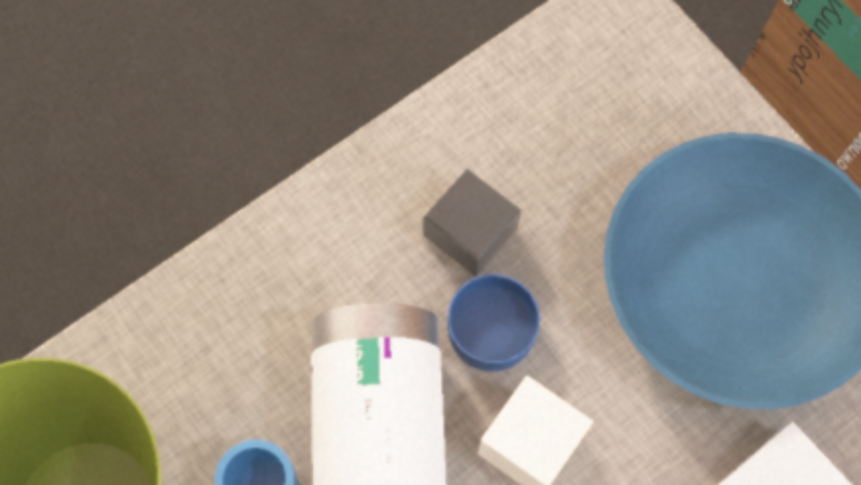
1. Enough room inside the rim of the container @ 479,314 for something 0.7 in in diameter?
Yes.
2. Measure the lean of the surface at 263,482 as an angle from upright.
90 degrees.
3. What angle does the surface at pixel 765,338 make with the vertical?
90 degrees.
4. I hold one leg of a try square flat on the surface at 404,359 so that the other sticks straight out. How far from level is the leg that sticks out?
63 degrees.
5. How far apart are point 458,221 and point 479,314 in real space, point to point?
1.8 in.
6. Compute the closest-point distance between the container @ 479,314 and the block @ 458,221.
0.2 in.
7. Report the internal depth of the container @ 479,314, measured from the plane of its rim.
0.5 in.
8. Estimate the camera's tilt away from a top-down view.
21 degrees.
